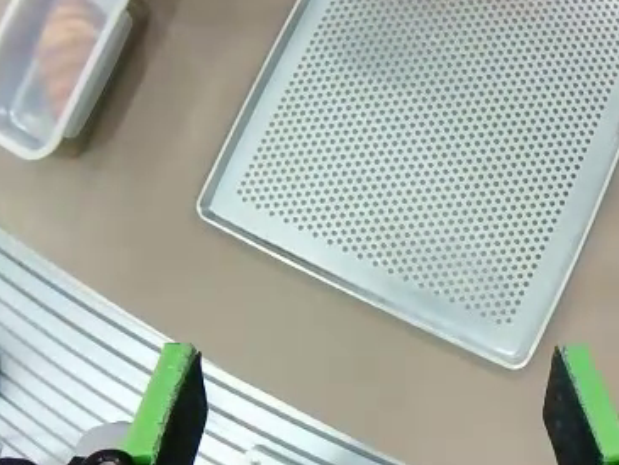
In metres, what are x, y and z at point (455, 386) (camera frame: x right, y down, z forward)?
(0.118, 0.128, 0.488)

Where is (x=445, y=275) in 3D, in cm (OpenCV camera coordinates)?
(10.9, 3.6, 49.0)

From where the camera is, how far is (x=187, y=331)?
1.767 ft

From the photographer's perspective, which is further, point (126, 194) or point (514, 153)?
point (126, 194)

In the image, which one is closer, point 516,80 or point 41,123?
point 516,80

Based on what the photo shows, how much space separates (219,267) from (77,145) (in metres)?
0.184

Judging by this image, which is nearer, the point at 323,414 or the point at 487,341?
the point at 487,341

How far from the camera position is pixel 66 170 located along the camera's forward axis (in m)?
0.572

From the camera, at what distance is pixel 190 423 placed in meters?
0.122

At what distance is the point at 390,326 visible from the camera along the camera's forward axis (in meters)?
0.501

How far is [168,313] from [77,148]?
0.180 metres

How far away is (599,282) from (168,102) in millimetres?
410

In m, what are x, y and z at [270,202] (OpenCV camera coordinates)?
(-0.033, -0.025, 0.524)

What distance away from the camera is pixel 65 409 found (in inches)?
28.34

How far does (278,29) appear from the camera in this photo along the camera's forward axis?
1.743ft

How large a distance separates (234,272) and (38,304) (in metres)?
0.350

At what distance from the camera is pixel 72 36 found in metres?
0.536

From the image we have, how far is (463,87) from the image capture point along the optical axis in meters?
0.493

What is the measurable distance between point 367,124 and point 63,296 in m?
0.447

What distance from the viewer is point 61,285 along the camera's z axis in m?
0.723

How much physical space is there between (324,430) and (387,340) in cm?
19.6
